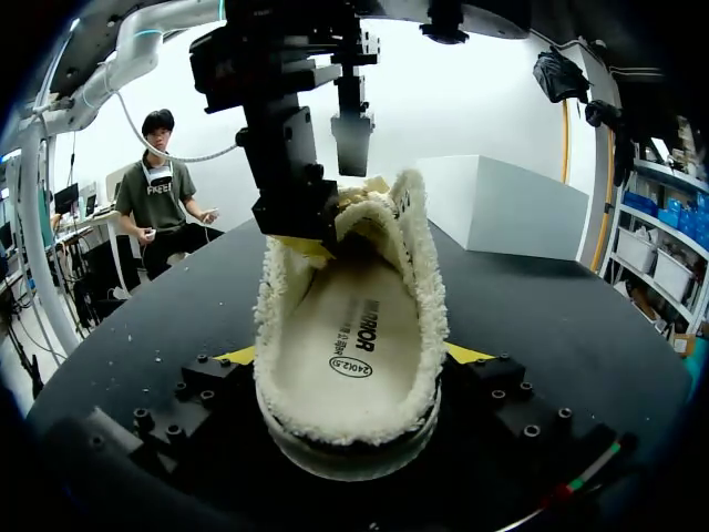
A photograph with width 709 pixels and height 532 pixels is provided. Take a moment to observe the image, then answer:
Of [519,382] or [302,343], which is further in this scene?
[302,343]

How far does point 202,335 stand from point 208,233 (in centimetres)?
136.7

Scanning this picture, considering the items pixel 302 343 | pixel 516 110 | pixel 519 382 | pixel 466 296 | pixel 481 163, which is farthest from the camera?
pixel 516 110

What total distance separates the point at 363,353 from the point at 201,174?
192.8cm

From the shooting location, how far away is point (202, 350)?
4.56 inches

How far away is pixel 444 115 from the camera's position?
4.022 ft

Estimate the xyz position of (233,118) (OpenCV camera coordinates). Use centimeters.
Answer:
(-87.6, -104.7, 126.1)

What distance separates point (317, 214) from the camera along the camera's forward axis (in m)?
0.077

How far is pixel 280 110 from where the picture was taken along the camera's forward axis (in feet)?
0.180

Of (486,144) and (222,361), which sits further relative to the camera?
(486,144)

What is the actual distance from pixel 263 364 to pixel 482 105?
181.2 cm

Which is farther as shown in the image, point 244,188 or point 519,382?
point 244,188

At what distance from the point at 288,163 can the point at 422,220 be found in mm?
66

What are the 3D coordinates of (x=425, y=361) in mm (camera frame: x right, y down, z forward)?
(22, 31, 66)

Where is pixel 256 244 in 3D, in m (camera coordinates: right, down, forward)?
(-0.137, -0.027, 0.301)

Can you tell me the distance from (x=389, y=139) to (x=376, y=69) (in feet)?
1.750

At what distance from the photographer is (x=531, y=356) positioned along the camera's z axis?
0.118 meters

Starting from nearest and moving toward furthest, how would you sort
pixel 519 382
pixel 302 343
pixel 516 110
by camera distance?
pixel 519 382 < pixel 302 343 < pixel 516 110

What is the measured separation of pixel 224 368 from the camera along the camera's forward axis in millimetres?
70

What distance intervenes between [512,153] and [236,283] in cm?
181.2

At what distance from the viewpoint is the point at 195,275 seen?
0.206 meters

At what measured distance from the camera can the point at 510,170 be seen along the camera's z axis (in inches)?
10.38

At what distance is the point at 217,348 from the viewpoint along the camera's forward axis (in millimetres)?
120
